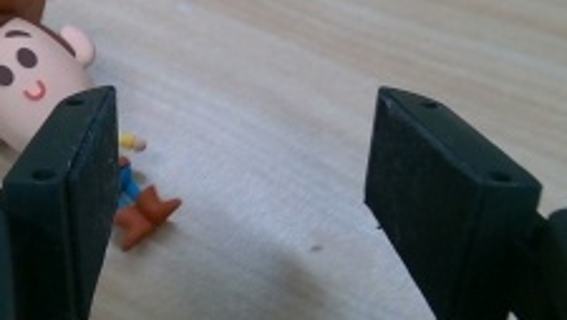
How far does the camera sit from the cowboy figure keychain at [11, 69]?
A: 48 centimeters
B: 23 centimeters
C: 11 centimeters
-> C
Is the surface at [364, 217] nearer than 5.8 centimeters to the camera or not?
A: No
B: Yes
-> A
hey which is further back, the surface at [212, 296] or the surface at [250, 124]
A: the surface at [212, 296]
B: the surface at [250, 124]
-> B
